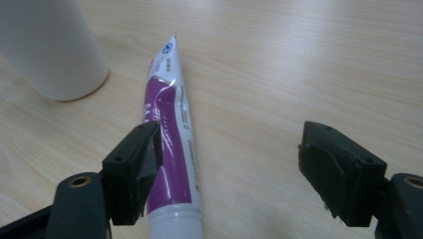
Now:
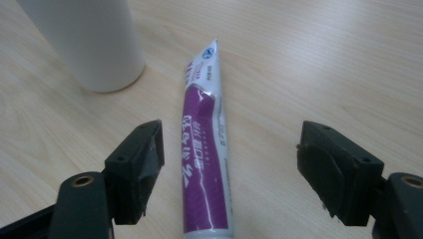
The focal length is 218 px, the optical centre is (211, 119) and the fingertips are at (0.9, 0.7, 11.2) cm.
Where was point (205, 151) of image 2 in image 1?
[165, 134]
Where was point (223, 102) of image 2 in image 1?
[185, 91]
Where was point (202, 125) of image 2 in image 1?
[162, 111]
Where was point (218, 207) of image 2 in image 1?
[179, 184]
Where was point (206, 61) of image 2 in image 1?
[165, 55]
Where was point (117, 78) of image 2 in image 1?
[79, 83]
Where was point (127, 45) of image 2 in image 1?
[85, 49]
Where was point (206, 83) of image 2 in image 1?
[165, 74]
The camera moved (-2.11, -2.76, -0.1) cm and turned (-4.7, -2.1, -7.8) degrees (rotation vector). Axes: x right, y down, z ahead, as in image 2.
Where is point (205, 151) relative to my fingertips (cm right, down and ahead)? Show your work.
In image 1: (165, 134)
Lens distortion: small
With the camera's turn undone = (165, 134) rotated by (4.7, 2.1, 7.8) degrees = (173, 110)
Shift in y = 110 − 151 = -41 px
Pixels from centre = 110 − 119 = -9 px
Depth = (focal length × move down − pixels from centre × move ahead) / shift = (218 × (-2.76) − (-9) × (-0.1)) / (-41) = (-601.68 − 0.9) / (-41) = -602.58 / (-41) = 14.7 cm
Right of the camera = (x − centre x) × depth / focal length = (205 − 211) × 14.7 / 218 = -0.4 cm
Down from the camera = (y − centre y) × depth / focal length = (151 − 119) × 14.7 / 218 = 2.2 cm
From the fingertips = (right, down, depth) − fingertips = (-0.4, 2.2, 14.7) − (0.9, 0.7, 11.2) = (-1.3, 1.5, 3.5) cm
Between the fingers? no
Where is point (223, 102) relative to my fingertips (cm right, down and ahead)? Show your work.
In image 1: (185, 91)
Lens distortion: small
With the camera's turn undone = (185, 91) rotated by (4.7, 2.1, 7.8) degrees = (198, 70)
Shift in y = 70 − 102 = -32 px
Pixels from centre = 70 − 119 = -49 px
Depth = (focal length × move down − pixels from centre × move ahead) / shift = (218 × (-2.76) − (-49) × (-0.1)) / (-32) = (-601.68 − 4.9) / (-32) = -606.58 / (-32) = 19.0 cm
Right of the camera = (x − centre x) × depth / focal length = (223 − 211) × 19.0 / 218 = 1.0 cm
Down from the camera = (y − centre y) × depth / focal length = (102 − 119) × 19.0 / 218 = -1.5 cm
From the fingertips = (right, down, depth) − fingertips = (1.0, -1.5, 19.0) − (0.9, 0.7, 11.2) = (0.1, -2.2, 7.8) cm
Between the fingers? no
